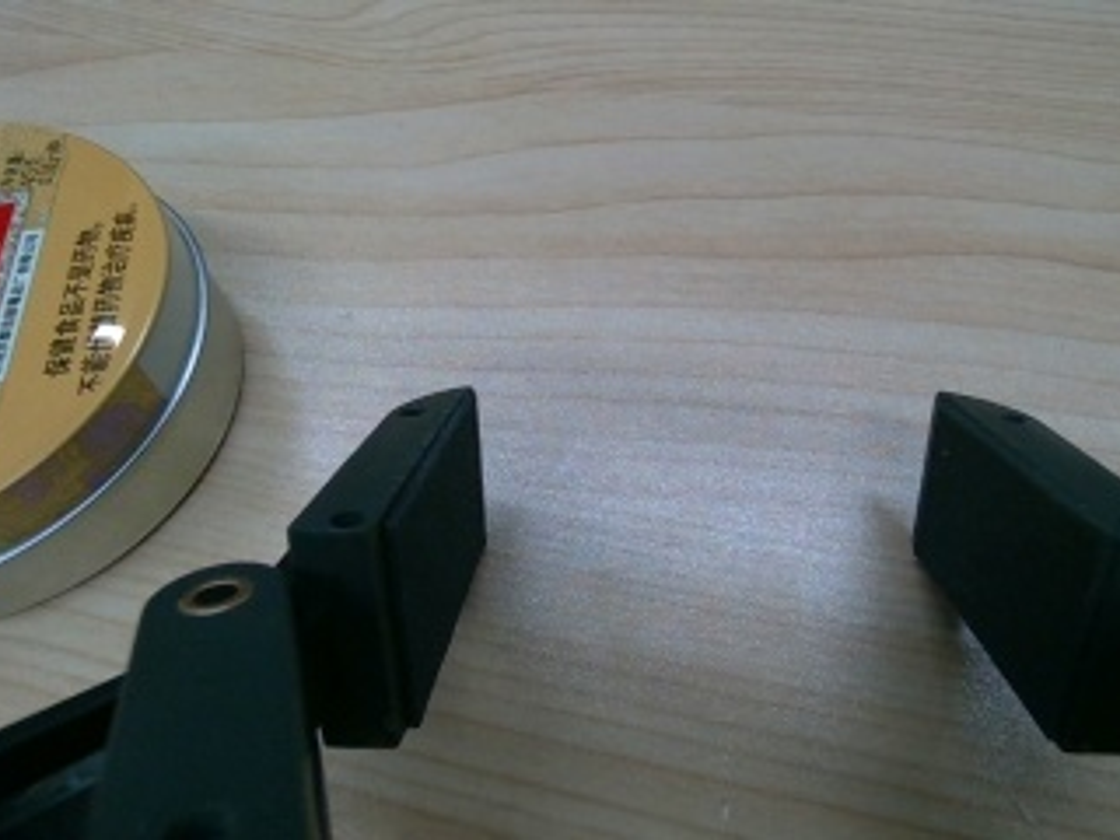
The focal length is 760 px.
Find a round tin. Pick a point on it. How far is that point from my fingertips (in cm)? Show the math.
Where the fingertips would meet: at (699, 464), depth ~ 11.2 cm
Round tin: at (71, 355), depth ~ 9.5 cm
Ahead = object depth - fingertip depth = 9.5 - 11.2 = -1.7 cm
Right of the fingertips ~ -8.1 cm
Down from the fingertips ~ -1.5 cm
Straight-line distance = sqrt(ahead**2 + right**2 + down**2) = sqrt((-1.7)**2 + (-8.1)**2 + (-1.5)**2) = 8.4 cm
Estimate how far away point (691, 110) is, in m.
0.152
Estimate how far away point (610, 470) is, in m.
0.114
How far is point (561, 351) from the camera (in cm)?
12.4
